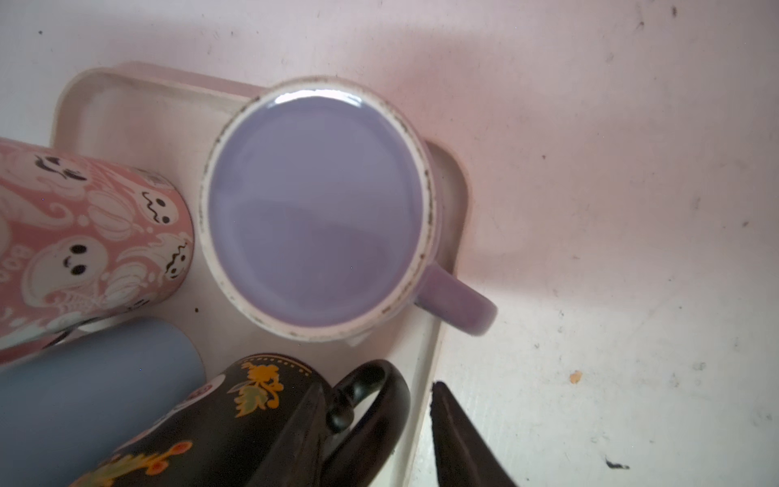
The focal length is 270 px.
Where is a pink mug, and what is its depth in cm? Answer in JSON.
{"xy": [84, 235], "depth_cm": 12.0}
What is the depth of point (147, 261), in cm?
15.1
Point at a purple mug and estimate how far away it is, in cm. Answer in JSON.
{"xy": [315, 206], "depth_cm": 8.4}
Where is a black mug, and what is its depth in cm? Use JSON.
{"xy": [202, 421], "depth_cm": 11.1}
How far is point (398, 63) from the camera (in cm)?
16.3
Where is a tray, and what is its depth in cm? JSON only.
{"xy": [126, 122], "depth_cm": 18.2}
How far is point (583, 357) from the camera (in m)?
0.155
